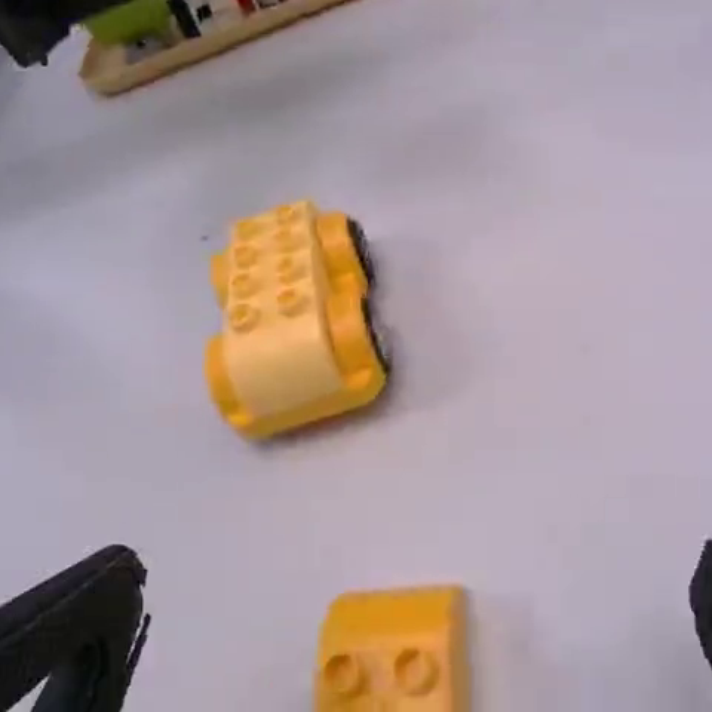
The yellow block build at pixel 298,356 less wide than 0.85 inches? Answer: no
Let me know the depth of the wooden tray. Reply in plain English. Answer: 18.4 inches or so.
